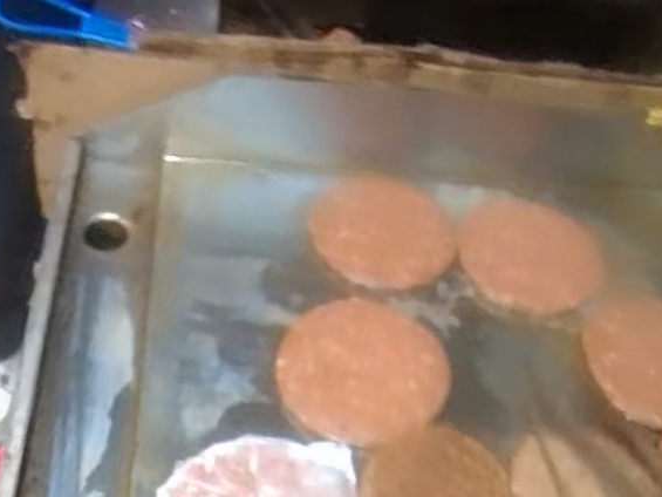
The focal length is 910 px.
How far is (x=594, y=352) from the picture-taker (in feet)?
1.940

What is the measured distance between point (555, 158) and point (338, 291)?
206 mm

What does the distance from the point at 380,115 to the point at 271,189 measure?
0.095m

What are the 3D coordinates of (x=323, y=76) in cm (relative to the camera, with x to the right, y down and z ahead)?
(-0.5, -12.1, 63.8)

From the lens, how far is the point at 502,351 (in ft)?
1.953

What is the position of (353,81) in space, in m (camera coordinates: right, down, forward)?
(0.016, -0.117, 0.634)

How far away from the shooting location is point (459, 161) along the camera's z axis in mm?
675

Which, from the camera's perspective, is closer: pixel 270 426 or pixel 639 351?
pixel 270 426

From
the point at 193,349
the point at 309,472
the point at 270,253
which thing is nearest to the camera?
the point at 309,472

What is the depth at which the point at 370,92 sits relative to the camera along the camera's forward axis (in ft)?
2.079

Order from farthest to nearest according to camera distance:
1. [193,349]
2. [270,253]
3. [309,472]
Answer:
[270,253] → [193,349] → [309,472]

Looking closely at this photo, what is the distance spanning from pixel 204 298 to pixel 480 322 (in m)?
0.185

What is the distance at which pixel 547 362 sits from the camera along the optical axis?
58.7 centimetres

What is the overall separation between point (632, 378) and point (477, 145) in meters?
0.202

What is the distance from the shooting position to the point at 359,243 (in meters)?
0.625

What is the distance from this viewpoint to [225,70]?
24.83 inches

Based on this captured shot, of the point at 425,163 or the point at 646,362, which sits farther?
the point at 425,163

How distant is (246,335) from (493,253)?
184 mm

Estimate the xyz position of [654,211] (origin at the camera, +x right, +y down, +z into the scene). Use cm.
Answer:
(24.5, -2.8, 67.8)

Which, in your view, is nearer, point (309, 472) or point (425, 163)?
point (309, 472)

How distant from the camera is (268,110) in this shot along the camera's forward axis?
0.645 metres

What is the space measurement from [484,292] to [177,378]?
215mm

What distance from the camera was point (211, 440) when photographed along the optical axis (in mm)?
517
